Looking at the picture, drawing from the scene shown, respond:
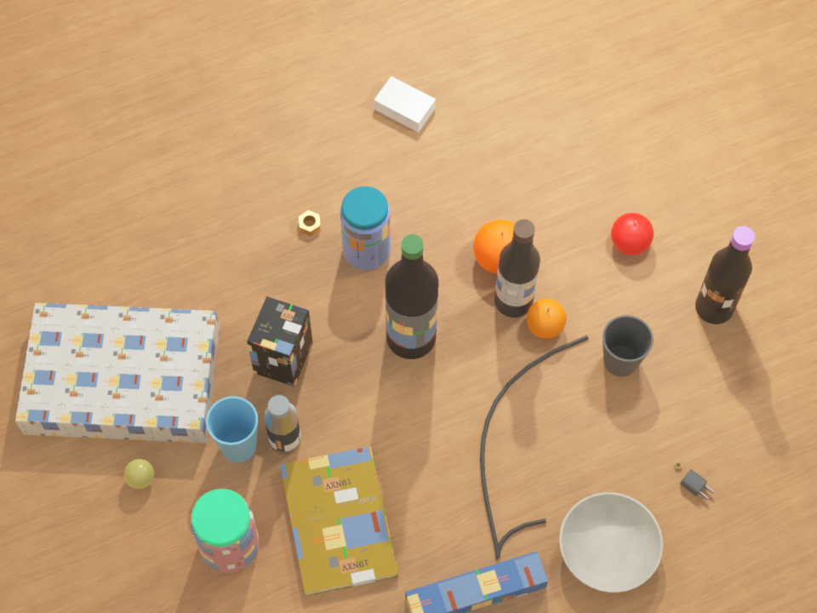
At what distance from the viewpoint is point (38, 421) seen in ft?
7.492

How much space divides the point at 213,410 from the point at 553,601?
1.807ft

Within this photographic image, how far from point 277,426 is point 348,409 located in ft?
0.517

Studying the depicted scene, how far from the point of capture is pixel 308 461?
7.548 ft

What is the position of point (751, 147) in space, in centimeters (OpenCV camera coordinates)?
(55.2, -25.6, 255.1)

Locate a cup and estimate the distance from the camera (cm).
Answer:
(233, 427), 232.4 cm

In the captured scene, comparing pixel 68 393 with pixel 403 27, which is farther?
pixel 403 27

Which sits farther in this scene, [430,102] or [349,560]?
[430,102]

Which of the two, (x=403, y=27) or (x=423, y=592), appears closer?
(x=423, y=592)

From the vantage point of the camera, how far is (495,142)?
2553 millimetres

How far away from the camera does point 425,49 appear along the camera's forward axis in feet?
8.629

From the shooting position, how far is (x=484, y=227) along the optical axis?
2.412 metres

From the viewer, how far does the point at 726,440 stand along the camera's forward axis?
2.335 meters

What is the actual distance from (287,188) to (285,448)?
44.9cm

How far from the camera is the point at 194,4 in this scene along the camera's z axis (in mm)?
2667

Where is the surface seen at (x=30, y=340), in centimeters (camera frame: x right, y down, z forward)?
(-55.8, 5.1, 233.8)

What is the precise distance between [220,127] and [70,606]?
2.646 feet

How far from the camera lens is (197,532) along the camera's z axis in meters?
2.134
